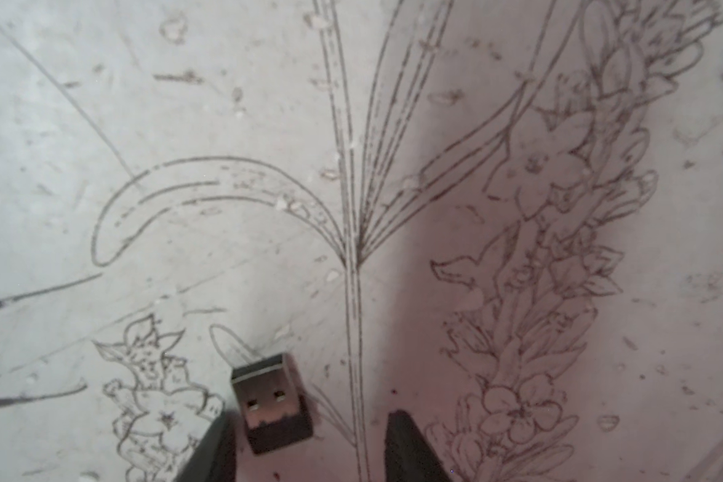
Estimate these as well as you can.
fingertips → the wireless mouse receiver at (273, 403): 1.3 centimeters
